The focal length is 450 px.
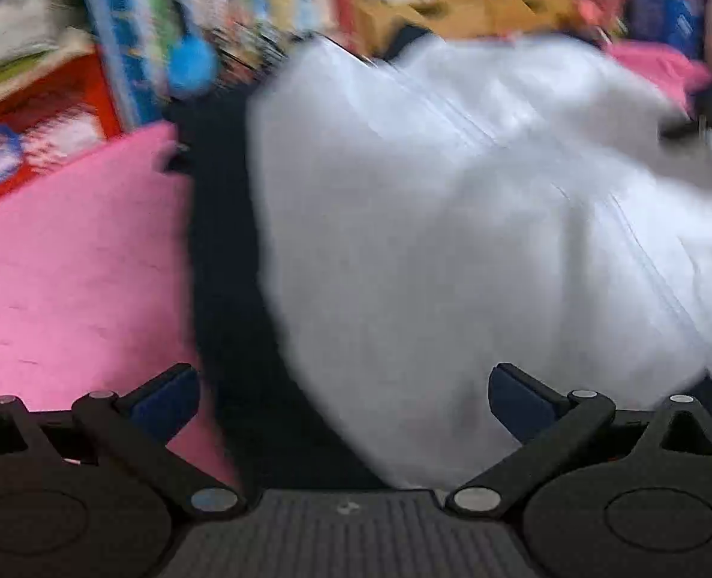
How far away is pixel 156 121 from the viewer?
50.8cm

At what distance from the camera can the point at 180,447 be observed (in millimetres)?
197

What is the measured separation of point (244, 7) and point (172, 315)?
1.523 ft

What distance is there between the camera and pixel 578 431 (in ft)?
0.259

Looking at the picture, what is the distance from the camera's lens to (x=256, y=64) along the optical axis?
0.551 metres

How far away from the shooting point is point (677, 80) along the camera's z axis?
19.63 inches

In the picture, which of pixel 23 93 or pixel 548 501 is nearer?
pixel 548 501

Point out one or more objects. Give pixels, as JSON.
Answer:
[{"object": "jacket", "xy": [499, 244]}]

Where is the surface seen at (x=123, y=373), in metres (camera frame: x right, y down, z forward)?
(-0.134, 0.051, 0.234)

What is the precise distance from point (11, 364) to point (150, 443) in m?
0.265

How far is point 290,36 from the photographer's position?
566 millimetres

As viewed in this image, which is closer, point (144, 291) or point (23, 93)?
point (144, 291)

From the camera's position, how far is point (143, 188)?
399mm

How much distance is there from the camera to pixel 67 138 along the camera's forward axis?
0.443 meters

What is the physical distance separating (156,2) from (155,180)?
0.247 meters

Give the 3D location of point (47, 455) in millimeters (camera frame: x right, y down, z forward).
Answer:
(-54, 30, 62)

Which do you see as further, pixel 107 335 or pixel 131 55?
pixel 131 55

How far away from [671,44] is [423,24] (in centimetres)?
43.0
